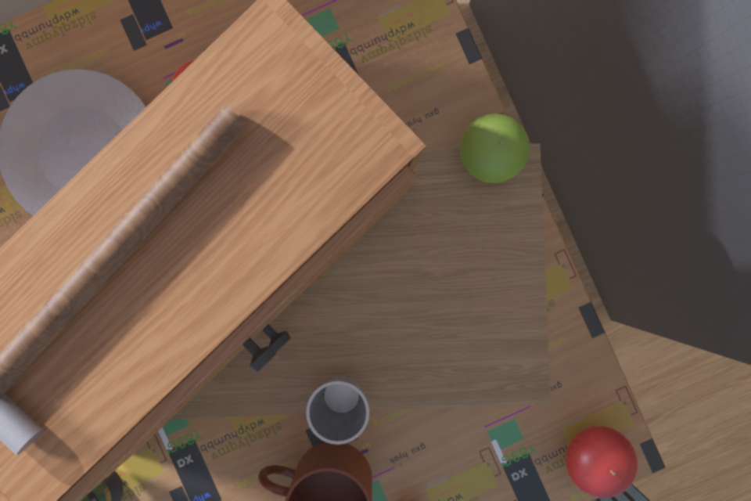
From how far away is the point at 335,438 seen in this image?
2.599ft

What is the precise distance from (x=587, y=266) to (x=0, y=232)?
128.0 centimetres

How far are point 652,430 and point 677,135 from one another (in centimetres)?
98.4

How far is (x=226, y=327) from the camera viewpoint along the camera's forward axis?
2.055 ft

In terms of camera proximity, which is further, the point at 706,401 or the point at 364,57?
the point at 706,401

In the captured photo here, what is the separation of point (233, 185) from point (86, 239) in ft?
0.43

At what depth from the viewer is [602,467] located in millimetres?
810

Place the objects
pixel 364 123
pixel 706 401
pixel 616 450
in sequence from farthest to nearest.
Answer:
pixel 706 401 > pixel 616 450 > pixel 364 123

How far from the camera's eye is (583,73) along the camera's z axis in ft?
4.09

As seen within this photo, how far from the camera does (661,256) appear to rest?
4.155 ft

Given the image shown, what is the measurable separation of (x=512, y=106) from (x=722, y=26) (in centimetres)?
97.3

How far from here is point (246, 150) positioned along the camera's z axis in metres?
0.62

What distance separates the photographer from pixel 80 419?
0.63 metres

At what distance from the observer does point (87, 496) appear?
79.3 cm

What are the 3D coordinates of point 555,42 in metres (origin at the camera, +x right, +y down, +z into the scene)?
(0.313, -0.361, 1.311)

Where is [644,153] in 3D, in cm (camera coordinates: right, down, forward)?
(40.9, -14.7, 114.8)

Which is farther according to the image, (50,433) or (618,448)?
(618,448)

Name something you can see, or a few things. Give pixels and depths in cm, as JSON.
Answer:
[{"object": "mug", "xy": [325, 481], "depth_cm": 87.7}]
